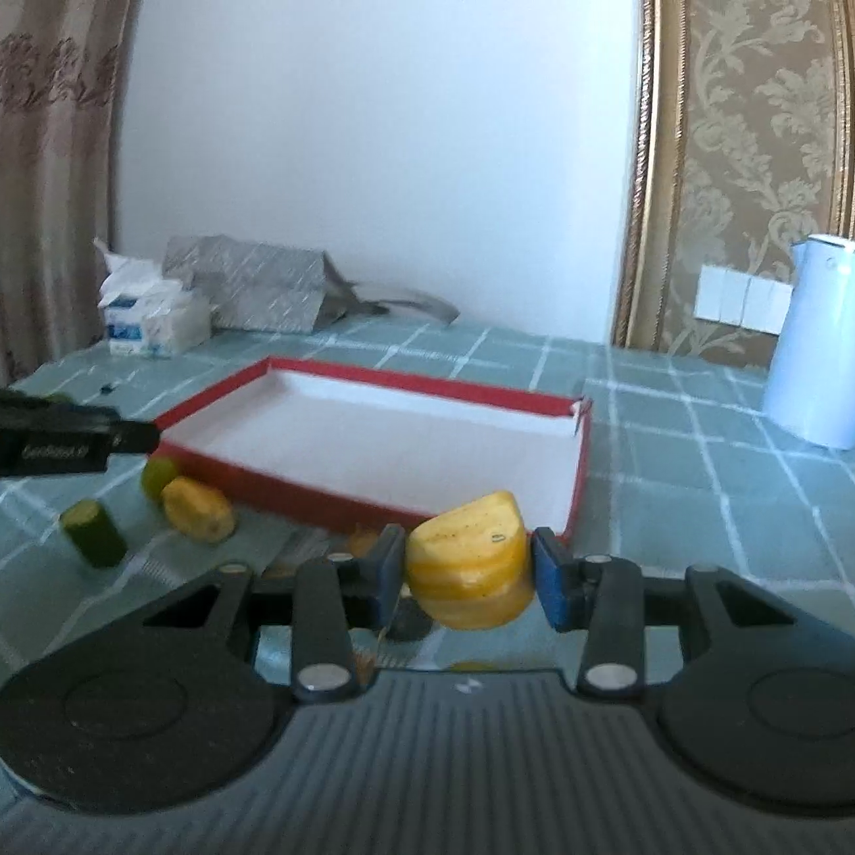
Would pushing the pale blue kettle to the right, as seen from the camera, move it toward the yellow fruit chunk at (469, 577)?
no
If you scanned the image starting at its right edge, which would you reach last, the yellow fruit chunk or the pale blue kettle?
the yellow fruit chunk
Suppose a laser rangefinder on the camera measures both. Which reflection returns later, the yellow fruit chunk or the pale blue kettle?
the pale blue kettle
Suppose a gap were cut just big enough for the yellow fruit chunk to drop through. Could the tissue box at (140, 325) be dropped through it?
no
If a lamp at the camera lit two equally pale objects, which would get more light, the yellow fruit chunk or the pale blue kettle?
the yellow fruit chunk
